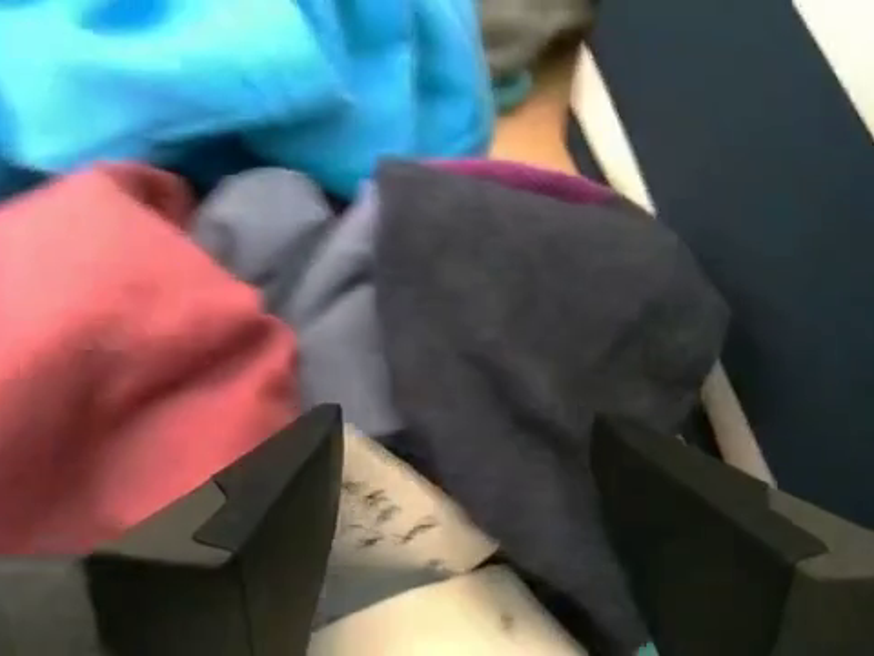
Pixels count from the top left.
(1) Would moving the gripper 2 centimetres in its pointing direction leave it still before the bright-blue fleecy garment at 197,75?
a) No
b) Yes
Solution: b) Yes
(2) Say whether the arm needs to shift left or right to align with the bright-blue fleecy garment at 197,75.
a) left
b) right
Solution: a) left
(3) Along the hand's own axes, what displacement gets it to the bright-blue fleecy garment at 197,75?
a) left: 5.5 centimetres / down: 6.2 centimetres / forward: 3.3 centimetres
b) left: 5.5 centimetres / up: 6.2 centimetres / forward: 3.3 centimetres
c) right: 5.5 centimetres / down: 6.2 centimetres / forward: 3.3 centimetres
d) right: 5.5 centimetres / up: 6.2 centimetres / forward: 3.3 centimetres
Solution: b) left: 5.5 centimetres / up: 6.2 centimetres / forward: 3.3 centimetres
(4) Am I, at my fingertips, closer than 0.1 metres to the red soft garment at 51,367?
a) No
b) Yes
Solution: b) Yes
